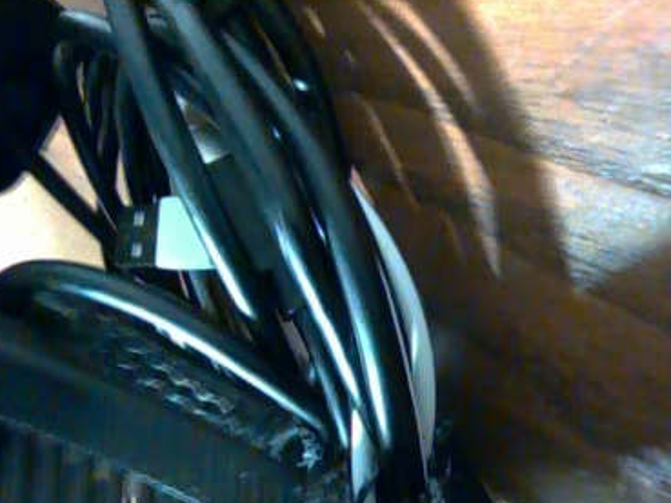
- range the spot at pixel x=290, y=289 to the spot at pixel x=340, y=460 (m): 0.024
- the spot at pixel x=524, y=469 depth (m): 0.084
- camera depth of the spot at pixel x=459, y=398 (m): 0.091
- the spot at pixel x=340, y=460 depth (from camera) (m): 0.080
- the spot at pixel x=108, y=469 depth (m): 0.080
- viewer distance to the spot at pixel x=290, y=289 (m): 0.081
